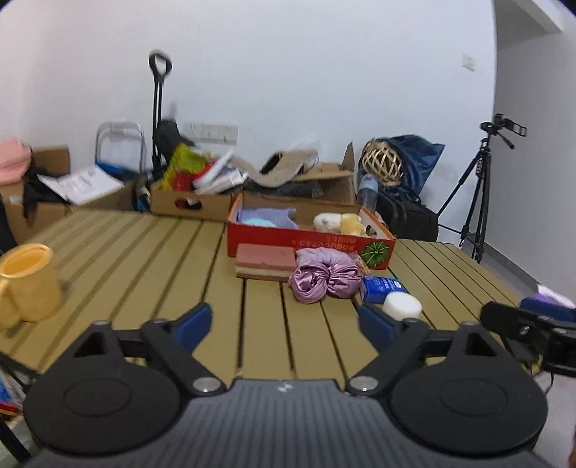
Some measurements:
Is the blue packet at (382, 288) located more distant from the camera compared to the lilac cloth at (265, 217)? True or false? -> false
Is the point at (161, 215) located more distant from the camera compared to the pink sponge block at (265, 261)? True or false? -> true
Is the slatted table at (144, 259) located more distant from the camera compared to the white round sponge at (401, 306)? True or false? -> true
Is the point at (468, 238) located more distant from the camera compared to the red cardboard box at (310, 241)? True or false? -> true
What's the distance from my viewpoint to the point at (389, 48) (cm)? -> around 100.3 centimetres
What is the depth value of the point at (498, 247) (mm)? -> around 1985 millimetres
